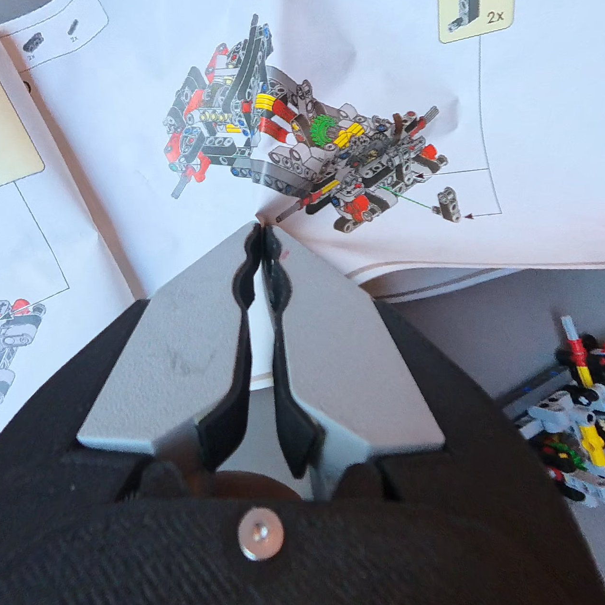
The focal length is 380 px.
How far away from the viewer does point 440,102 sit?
6.10 inches

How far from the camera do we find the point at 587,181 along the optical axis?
0.159 m

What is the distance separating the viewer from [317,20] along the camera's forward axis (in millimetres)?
132

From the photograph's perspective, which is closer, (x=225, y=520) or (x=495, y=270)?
(x=225, y=520)

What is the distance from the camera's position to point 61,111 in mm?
147

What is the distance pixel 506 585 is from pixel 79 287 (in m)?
0.151

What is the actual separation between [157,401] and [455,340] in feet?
0.681

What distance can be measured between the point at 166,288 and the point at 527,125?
15.1 centimetres

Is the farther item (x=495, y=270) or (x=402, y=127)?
(x=495, y=270)

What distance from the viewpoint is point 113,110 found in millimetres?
147

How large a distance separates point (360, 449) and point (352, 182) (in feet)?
0.364

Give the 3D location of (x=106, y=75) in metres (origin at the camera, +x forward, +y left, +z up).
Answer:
(0.147, 0.084, 0.097)

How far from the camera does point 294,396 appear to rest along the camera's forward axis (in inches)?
2.91

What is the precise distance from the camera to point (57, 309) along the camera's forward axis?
0.466 ft

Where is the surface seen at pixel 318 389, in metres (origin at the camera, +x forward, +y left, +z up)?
(0.076, -0.002, -0.016)

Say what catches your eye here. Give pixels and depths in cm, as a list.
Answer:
- model (600, 422): 25.9 cm

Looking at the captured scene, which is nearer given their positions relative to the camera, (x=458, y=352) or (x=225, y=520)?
(x=225, y=520)

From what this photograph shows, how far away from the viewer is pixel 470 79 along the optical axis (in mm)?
150
